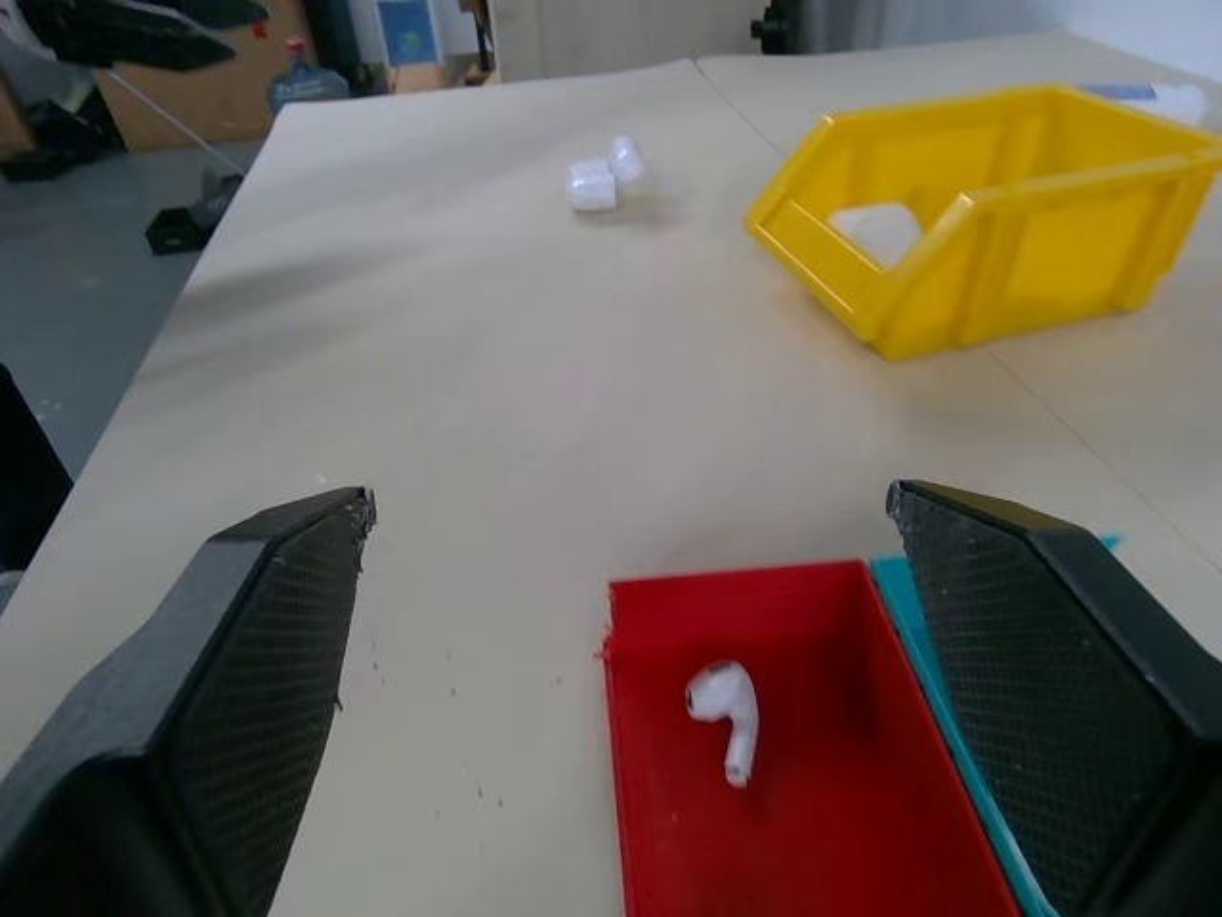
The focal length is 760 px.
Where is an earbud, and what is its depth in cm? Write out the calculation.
Location: (718, 692)
Endpoints: (705, 670), (753, 755)
Size in pixels = √((753 − 705)² + (755 − 670)²) = 98 px
Physical size ≈ 2.4 cm
Depth = focal length × physical size ÷ size in pixels = 760 × 2.4 ÷ 98 = 18.6 cm
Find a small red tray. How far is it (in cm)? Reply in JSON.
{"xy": [854, 820], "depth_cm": 18.4}
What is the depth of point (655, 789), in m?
0.192
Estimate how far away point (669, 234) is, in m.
0.461
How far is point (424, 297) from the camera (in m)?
0.417
